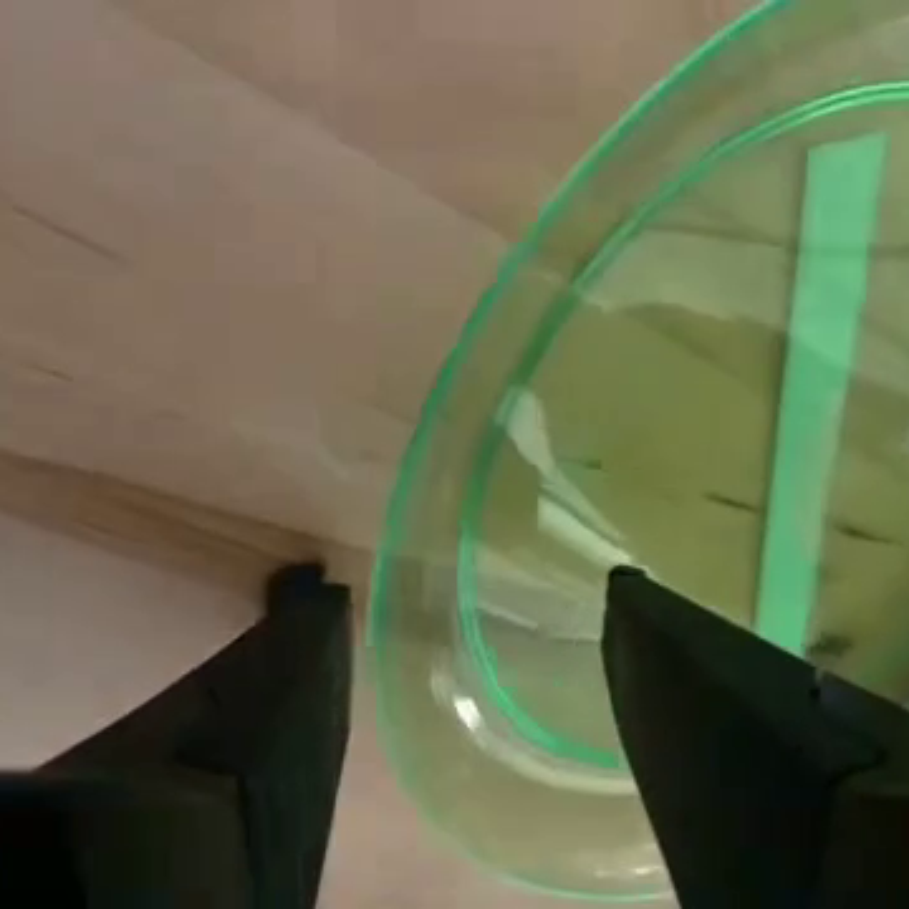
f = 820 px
How far is the small lime plate at column 796, row 380 from the fingertips, broken down into sideways, up-down and forward-back in cm? Return JSON. Use signs: + is right and up and forward. Answer: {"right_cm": 4.7, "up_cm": 2.4, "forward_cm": 2.2}
